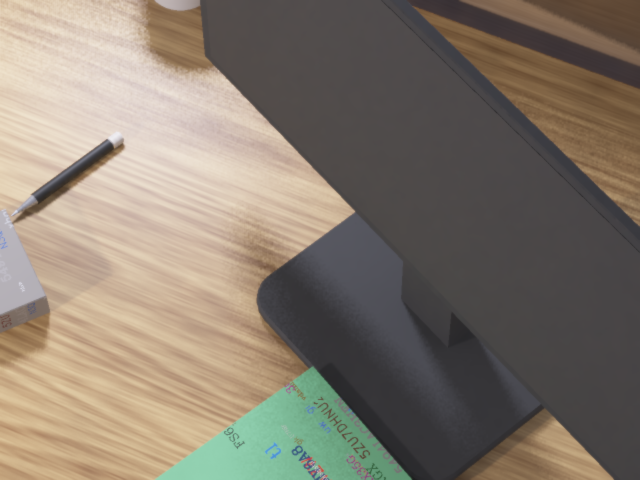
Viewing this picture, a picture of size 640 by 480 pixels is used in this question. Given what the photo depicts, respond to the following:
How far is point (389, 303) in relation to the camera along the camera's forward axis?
1809 millimetres

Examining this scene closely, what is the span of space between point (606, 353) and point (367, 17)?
0.875 ft

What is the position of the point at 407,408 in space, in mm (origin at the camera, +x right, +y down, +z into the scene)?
(66, 127, 1766)

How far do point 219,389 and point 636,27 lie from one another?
45.1 centimetres

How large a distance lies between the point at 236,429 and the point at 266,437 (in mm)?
23

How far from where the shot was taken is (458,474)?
5.723 feet

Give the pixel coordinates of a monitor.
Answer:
(455,235)

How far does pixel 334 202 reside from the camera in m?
1.864

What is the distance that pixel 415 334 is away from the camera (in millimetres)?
1796

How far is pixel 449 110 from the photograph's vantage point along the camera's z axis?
1489mm

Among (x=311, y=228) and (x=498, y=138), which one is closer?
(x=498, y=138)

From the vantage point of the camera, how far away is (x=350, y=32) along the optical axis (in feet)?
5.070

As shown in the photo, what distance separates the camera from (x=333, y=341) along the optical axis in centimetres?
179.4

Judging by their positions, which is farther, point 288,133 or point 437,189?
point 288,133

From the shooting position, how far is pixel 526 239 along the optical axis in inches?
59.55

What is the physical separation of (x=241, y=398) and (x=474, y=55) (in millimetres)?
362

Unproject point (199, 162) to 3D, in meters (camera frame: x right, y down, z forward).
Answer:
(-0.097, -0.062, 1.882)

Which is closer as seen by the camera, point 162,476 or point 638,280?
point 638,280
